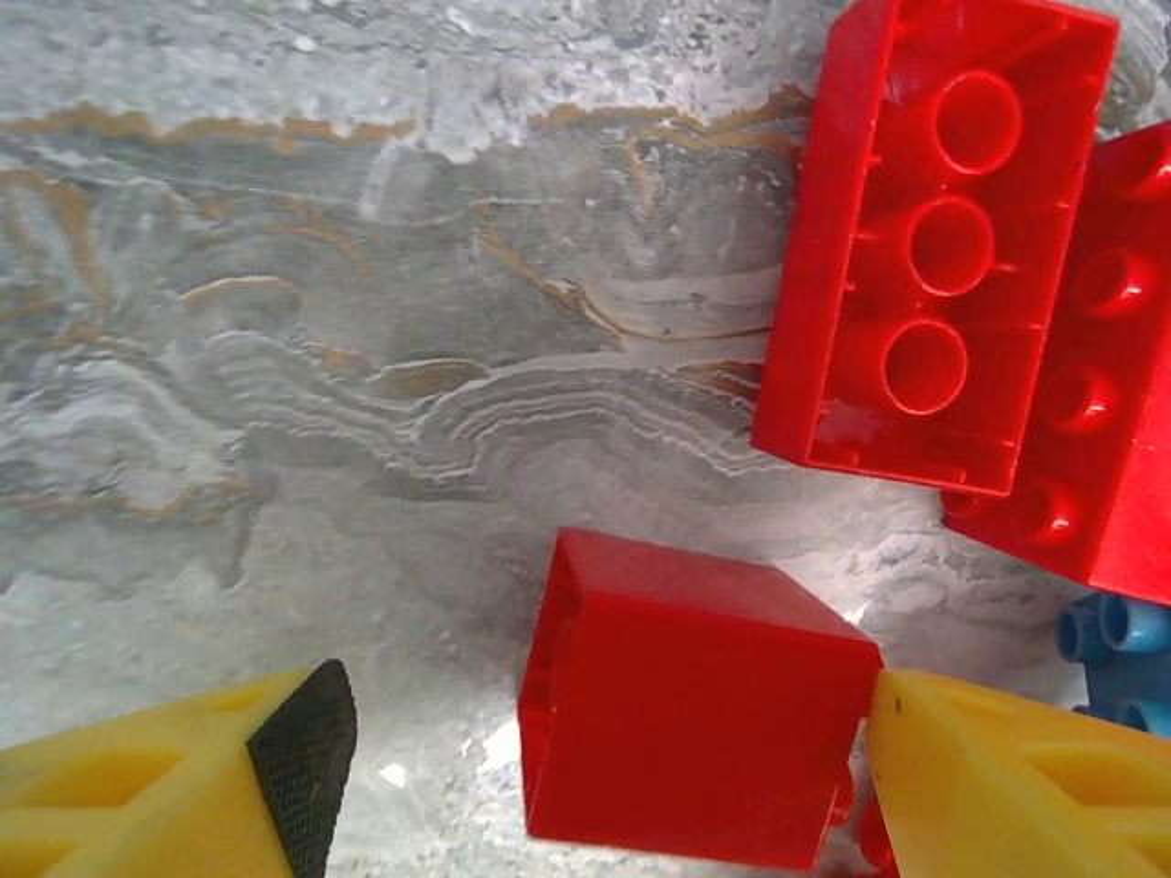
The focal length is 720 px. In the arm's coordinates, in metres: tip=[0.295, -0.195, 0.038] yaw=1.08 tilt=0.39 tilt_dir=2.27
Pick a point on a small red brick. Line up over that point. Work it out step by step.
Small red brick: pixel (685, 703)
Where the gripper would land: (604, 710)
Error right in the image ≈ 0.008 m
Error up in the image ≈ 0.004 m
Image right, in the arm's axes = (cos(yaw), sin(yaw)) = (cos(1.08), sin(1.08)) = (0.471, 0.882)
Image up, in the arm's axes = (-sin(yaw), cos(yaw)) = (-0.882, 0.471)
Move = error right × image right + error up × image up = 0.008 × (0.471, 0.882) + 0.004 × (-0.882, 0.471) = (0.000, 0.009) m
New position = tip + move = (0.295, -0.195) + (0.000, 0.009) = (0.295, -0.186) m
Distance to move = √(0.000² + 0.009²) = 0.009 m
Lined up already (within 0.02 m)? 0.009 < 0.02, so yes
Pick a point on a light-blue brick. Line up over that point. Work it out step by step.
Light-blue brick: pixel (1117, 661)
Where the gripper would land: (604, 710)
Error right in the image ≈ 0.080 m
Error up in the image ≈ -0.001 m
Image right, in the arm's axes = (cos(yaw), sin(yaw)) = (cos(1.08), sin(1.08)) = (0.471, 0.882)
Image up, in the arm's axes = (-sin(yaw), cos(yaw)) = (-0.882, 0.471)
Move = error right × image right + error up × image up = 0.080 × (0.471, 0.882) + (-0.001) × (-0.882, 0.471) = (0.039, 0.070) m
New position = tip + move = (0.295, -0.195) + (0.039, 0.070) = (0.334, -0.125) m
Distance to move = √(0.039² + 0.070²) = 0.080 m
Lined up already (within 0.02 m)? 0.080 ≥ 0.02, so no
